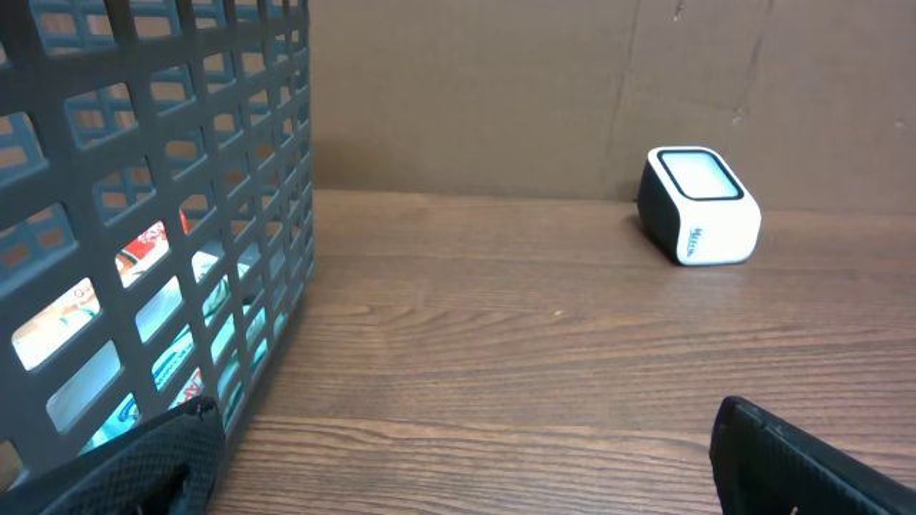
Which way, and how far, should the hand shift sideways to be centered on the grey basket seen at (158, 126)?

9.9 cm left

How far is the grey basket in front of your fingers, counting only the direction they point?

8.5 cm

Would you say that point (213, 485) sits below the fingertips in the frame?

yes

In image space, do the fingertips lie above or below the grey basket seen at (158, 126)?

below

